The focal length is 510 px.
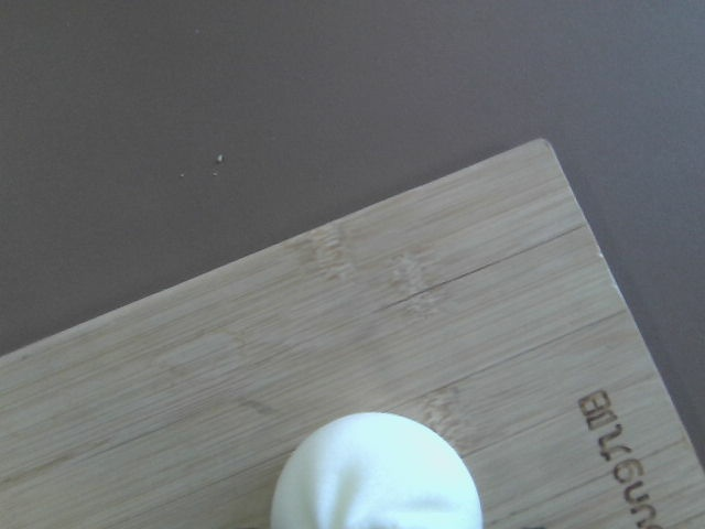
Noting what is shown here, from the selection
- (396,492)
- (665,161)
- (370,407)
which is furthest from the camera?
(665,161)

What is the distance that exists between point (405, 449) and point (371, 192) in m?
0.097

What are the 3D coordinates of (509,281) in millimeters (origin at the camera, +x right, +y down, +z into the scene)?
(52, 5, 172)

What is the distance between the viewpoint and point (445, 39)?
198 millimetres

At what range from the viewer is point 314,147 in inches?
7.58

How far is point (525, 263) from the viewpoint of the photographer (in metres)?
0.173

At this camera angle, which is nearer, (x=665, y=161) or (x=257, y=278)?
(x=257, y=278)

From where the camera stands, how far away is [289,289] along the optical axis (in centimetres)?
17.1

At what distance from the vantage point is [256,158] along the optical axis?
0.192 metres

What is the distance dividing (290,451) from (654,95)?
0.187 m

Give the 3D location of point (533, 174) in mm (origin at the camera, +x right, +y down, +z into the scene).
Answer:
(63, -32, 178)

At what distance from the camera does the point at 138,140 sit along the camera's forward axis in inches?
7.57

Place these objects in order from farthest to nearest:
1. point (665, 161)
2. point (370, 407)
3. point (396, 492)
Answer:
1. point (665, 161)
2. point (370, 407)
3. point (396, 492)

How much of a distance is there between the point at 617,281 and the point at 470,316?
6.0cm

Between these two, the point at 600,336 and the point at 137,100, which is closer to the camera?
the point at 600,336

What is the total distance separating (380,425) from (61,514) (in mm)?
109

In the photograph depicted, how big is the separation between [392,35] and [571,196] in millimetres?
91

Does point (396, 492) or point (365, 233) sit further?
point (365, 233)

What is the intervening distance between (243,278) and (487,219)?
0.085 metres

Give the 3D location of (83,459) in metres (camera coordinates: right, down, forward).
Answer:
(-0.086, 0.061, 0.163)

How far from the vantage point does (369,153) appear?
19.2 cm

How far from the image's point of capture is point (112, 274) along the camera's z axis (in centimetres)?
18.6

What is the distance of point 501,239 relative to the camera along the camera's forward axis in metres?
0.174
